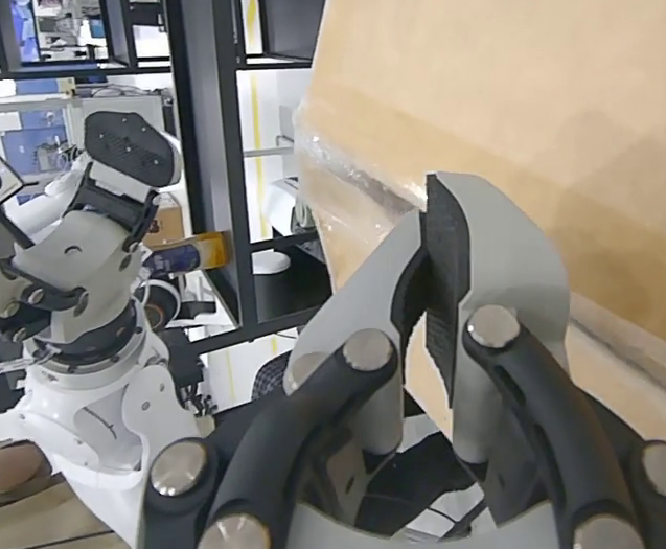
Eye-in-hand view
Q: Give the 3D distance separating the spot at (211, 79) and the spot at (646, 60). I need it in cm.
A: About 72.4 cm.
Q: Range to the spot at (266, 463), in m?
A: About 0.070 m.
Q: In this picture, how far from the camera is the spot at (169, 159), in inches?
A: About 12.9 in.
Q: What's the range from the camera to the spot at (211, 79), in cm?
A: About 74.7 cm.
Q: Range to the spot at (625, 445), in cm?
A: About 6.8 cm.
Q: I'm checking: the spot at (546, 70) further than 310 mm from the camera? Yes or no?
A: No.
